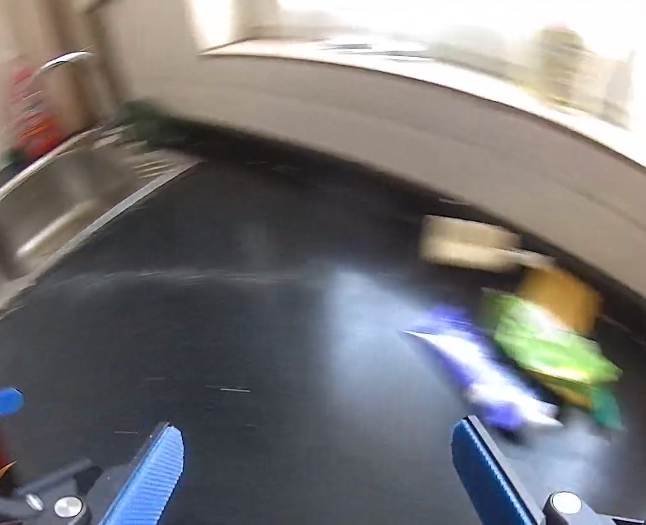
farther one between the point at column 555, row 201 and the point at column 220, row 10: the point at column 220, row 10
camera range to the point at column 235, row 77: 53 centimetres
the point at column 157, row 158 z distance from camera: 63 centimetres
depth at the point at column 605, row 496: 22 centimetres
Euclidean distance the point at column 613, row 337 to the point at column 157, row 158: 72 centimetres
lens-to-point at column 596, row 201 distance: 31 centimetres
